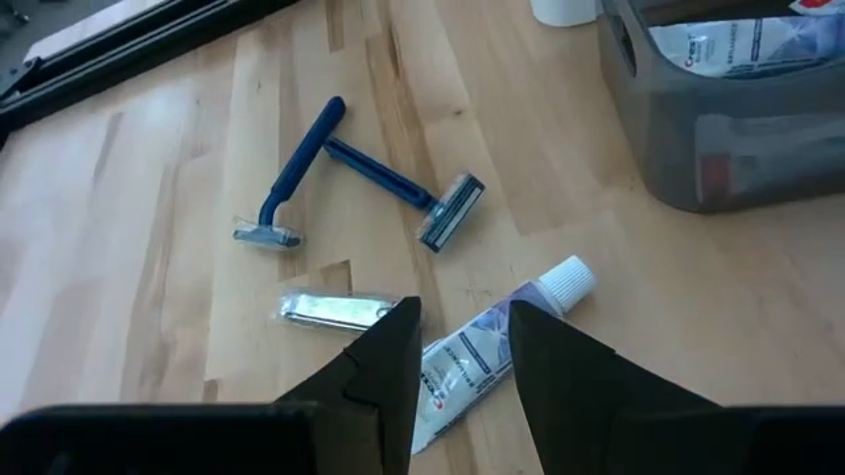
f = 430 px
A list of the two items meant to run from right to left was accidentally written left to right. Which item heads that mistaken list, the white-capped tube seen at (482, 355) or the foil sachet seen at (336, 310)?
The foil sachet

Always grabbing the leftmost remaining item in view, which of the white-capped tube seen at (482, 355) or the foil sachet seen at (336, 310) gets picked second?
The white-capped tube

